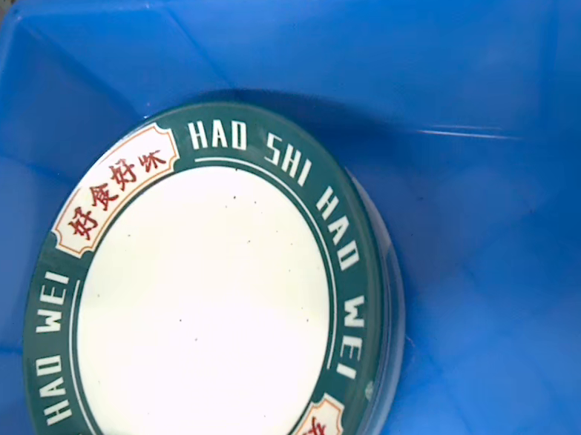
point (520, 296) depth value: 21.5 cm
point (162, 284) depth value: 26.6 cm
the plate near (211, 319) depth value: 24.8 cm
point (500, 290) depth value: 22.0 cm
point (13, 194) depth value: 27.8 cm
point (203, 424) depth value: 23.2 cm
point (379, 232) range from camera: 21.9 cm
